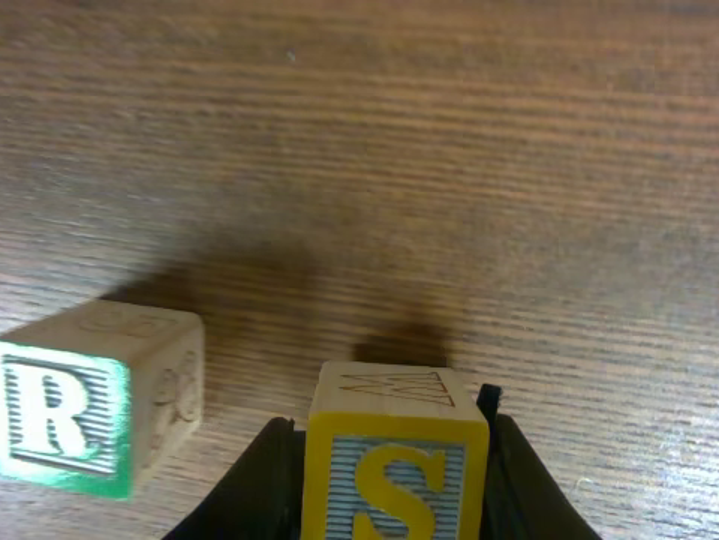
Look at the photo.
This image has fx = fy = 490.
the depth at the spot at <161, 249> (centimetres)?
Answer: approx. 11.6 centimetres
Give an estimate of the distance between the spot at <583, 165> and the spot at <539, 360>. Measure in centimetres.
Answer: approx. 4.3 centimetres
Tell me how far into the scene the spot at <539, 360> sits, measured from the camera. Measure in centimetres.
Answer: approx. 10.8 centimetres
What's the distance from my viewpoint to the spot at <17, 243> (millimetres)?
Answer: approx. 121 millimetres
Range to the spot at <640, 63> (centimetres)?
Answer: approx. 9.3 centimetres
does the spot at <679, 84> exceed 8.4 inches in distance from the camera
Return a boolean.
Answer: false
